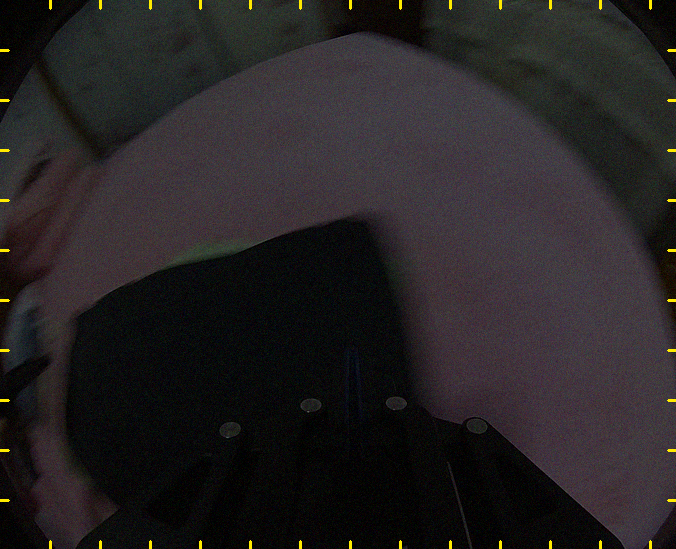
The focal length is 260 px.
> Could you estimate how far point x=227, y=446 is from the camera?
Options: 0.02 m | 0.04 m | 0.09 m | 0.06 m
0.06 m
